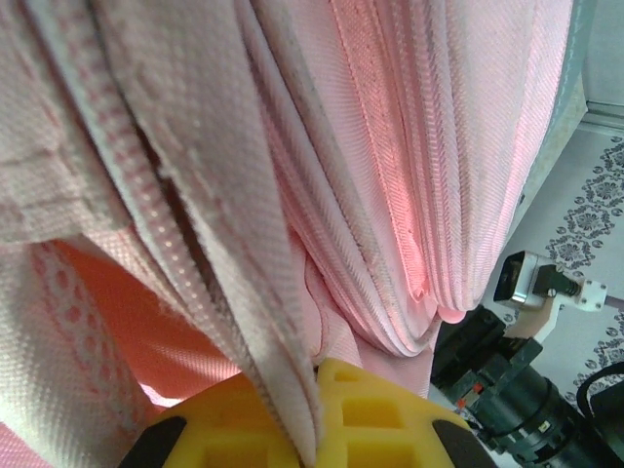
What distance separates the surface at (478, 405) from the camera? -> Roughly 25.5 centimeters
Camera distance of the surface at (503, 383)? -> Roughly 24.5 centimeters
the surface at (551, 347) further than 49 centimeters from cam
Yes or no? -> Yes
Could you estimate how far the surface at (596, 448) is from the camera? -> Roughly 24.8 centimeters
